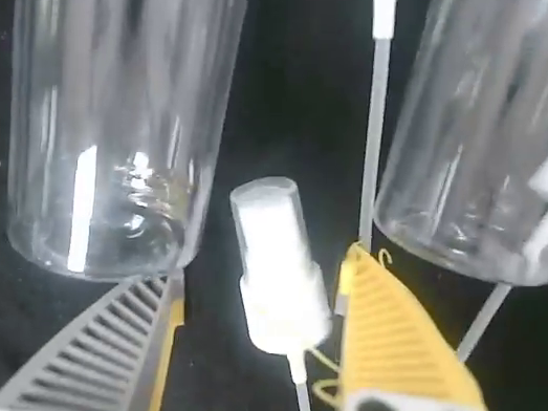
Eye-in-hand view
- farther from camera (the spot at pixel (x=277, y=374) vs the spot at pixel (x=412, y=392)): the spot at pixel (x=277, y=374)
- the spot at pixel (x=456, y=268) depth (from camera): 4 inches
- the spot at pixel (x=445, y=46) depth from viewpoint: 4 inches
